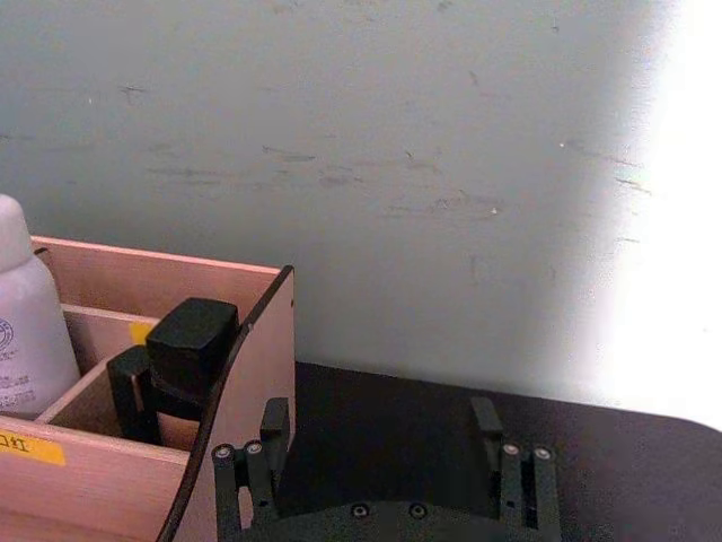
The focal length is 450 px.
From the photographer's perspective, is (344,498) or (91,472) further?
(344,498)

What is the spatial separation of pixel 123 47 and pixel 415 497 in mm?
370

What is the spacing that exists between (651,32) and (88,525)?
0.41 m

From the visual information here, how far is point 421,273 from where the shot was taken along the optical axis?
1.171 ft

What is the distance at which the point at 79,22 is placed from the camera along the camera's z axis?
0.31 meters

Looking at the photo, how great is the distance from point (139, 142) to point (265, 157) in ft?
0.34

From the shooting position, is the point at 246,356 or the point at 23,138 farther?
the point at 23,138

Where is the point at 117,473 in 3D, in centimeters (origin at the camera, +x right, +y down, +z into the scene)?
(-10.2, 8.6, 18.6)

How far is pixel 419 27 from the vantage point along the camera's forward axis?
11.09 inches

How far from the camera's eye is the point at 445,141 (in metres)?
0.31

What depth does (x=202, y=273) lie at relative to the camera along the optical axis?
270mm

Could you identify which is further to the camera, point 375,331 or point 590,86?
point 375,331

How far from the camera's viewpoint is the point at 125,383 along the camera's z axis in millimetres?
199

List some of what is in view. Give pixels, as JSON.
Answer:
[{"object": "box", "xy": [254, 412]}]

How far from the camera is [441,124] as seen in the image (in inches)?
12.03

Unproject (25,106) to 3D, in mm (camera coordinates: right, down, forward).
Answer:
(-263, -130, 347)

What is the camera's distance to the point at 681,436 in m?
0.34

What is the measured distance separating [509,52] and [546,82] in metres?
0.03
